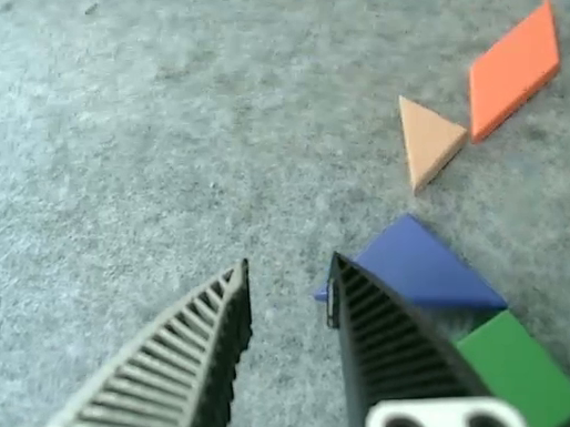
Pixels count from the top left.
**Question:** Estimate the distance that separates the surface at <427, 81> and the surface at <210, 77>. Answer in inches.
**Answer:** 4.0 inches

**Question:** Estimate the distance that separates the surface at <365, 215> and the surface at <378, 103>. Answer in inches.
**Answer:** 2.1 inches

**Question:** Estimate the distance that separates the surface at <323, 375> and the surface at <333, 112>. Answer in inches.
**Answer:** 4.3 inches

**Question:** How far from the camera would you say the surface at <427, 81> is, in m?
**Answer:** 0.211 meters

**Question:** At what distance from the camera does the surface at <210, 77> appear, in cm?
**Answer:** 24.1 centimeters

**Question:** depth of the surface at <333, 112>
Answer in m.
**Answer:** 0.216 meters

